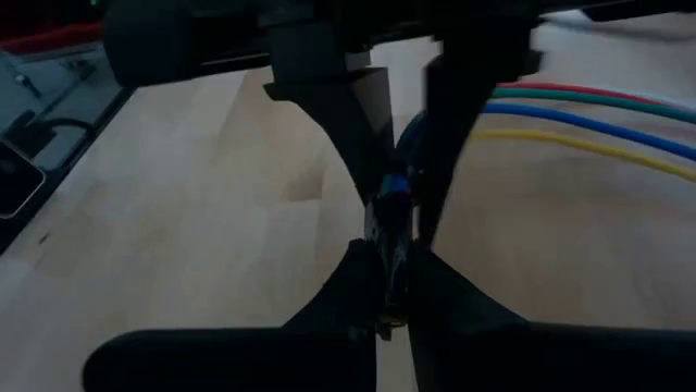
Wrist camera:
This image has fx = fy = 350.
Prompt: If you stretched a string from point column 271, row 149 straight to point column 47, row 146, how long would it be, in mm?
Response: 169 millimeters

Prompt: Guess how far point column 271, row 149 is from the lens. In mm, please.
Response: Its depth is about 244 millimeters.

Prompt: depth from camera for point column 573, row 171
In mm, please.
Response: Its depth is about 192 millimeters.

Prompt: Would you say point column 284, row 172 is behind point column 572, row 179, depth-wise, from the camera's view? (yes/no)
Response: Yes.

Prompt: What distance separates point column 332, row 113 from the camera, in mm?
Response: Maybe 119 millimeters.

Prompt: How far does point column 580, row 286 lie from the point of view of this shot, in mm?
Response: About 149 millimeters from the camera.

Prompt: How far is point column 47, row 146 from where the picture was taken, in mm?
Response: Approximately 257 millimeters.

